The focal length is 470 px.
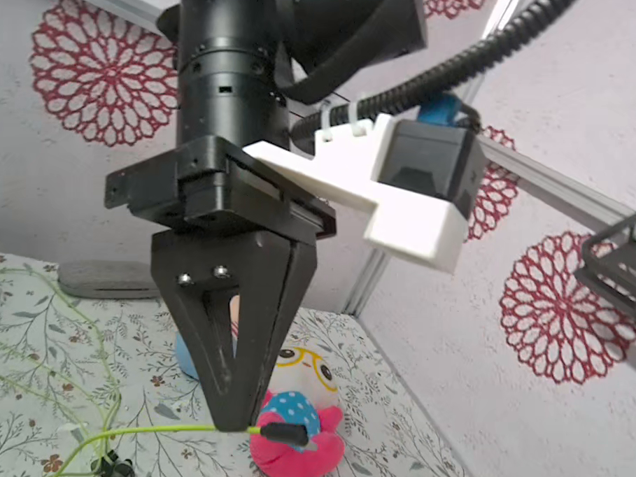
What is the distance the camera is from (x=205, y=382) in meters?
0.20

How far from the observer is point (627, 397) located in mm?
607

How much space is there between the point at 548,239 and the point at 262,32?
650mm

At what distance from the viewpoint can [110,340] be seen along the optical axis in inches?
24.26

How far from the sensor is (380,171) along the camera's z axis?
186 millimetres

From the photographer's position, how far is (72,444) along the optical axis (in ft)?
1.52

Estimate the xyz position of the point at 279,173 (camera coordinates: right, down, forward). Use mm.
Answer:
(-16, -25, 200)

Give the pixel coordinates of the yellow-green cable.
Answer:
(154, 429)

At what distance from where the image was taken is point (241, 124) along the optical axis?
210 millimetres

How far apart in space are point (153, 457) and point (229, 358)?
0.35 m

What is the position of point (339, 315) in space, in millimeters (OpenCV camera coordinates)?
(46, 155, 997)

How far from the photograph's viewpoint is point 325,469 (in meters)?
0.52

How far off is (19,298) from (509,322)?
28.37 inches

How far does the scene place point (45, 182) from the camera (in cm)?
71.8

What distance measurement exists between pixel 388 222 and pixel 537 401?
2.121 ft

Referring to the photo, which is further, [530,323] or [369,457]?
[530,323]

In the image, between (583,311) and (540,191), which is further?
(540,191)

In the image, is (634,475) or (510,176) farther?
(510,176)
